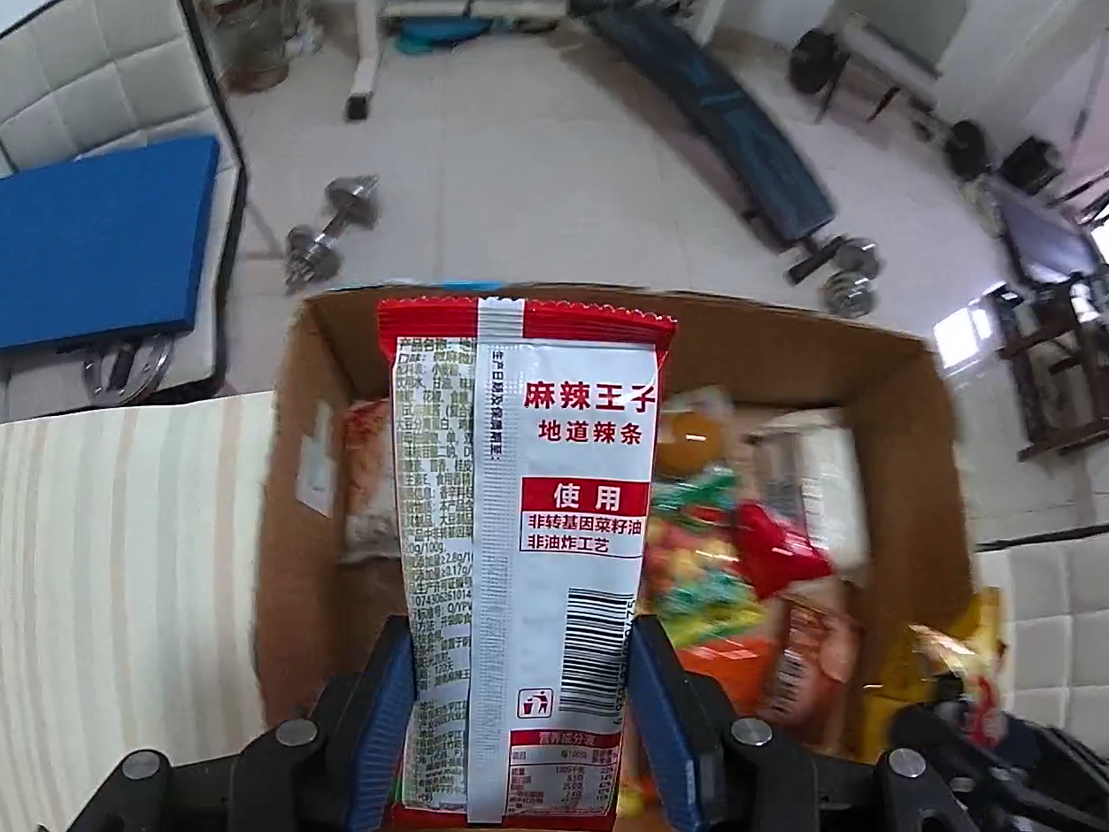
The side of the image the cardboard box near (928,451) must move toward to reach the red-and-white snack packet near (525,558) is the left.
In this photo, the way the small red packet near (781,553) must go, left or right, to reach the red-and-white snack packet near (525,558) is left.
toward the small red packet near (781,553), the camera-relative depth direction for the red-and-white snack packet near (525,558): farther
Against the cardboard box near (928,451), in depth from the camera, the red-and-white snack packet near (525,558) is closer.
